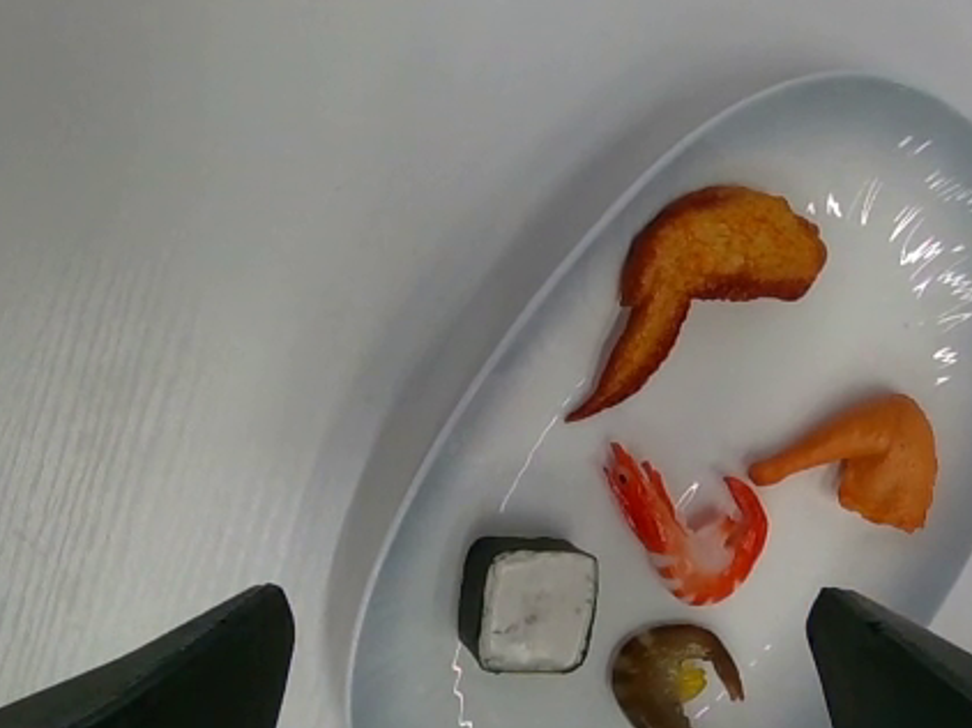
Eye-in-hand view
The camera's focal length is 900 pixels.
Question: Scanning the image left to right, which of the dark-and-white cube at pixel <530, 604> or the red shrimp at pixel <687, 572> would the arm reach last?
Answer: The red shrimp.

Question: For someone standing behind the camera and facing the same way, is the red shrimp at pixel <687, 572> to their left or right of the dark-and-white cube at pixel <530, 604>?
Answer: Right.

